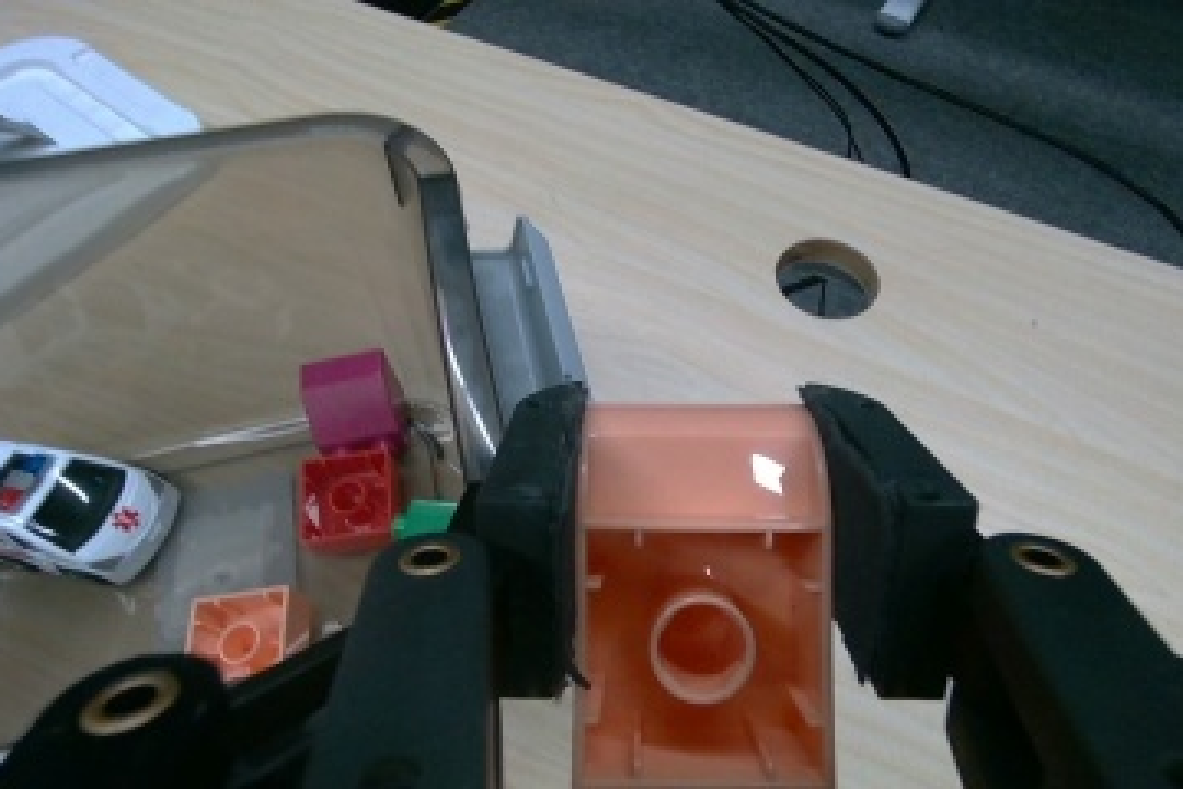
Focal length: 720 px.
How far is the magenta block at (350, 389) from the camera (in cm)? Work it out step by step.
True span ≈ 3.6 cm
Opposite edges: (343, 355), (363, 448)
Span in pixels = √((363 - 343)² + (448 - 355)²) = 95 px
Distance from the camera = focal length × true span / span in pixels = 720 × 3.6 / 95 = 27.3 cm
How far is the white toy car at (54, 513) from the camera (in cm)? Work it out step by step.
True span ≈ 4.3 cm
Opposite edges: (41, 570), (70, 452)
Span in pixels = √((70 - 41)² + (570 - 452)²) = 122 px
Distance from the camera = focal length × true span / span in pixels = 720 × 4.3 / 122 = 25.4 cm
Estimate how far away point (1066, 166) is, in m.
1.300
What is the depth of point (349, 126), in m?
0.204
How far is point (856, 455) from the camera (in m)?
0.082
